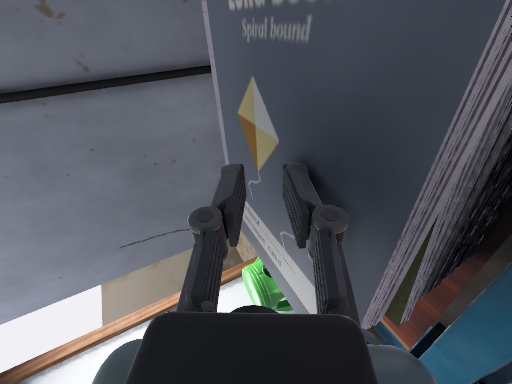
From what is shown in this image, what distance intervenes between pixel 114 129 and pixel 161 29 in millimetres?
167

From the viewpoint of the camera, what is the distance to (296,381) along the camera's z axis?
0.092ft

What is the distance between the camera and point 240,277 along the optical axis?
180.3cm

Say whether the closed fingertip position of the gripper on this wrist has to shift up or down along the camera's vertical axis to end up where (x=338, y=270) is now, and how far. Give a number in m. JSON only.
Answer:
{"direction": "down", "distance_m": 0.025}

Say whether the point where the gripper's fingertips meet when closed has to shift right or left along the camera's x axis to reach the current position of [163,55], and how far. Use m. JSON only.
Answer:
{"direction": "left", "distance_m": 0.145}

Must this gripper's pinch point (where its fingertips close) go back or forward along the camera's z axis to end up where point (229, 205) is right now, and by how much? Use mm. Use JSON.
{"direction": "back", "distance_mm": 26}

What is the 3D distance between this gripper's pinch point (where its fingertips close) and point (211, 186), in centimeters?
42.4

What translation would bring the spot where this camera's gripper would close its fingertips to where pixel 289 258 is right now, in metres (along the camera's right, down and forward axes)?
(0.022, 0.055, 0.067)

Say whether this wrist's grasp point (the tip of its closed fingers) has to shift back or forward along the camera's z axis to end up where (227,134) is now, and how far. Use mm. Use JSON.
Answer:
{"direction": "forward", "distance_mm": 112}

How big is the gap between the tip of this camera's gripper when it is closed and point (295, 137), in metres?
0.04

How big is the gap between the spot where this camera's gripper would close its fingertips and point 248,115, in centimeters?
8.0

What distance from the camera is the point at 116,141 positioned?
397mm

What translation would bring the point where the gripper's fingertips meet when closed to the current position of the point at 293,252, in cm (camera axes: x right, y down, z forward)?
(2.4, 4.7, 5.5)

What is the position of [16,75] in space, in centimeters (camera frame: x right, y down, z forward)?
(-30.0, -14.6, 29.8)

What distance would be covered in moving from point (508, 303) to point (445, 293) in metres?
0.21

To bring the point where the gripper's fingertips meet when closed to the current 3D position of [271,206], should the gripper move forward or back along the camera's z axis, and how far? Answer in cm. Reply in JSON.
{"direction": "forward", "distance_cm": 6.6}

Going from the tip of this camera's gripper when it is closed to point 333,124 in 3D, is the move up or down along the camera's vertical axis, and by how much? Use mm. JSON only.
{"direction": "up", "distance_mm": 32}

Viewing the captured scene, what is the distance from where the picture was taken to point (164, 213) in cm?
52.9

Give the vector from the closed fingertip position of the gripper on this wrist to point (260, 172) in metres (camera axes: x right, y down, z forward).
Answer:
(-0.002, -0.018, 0.064)

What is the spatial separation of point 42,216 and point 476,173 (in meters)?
0.57
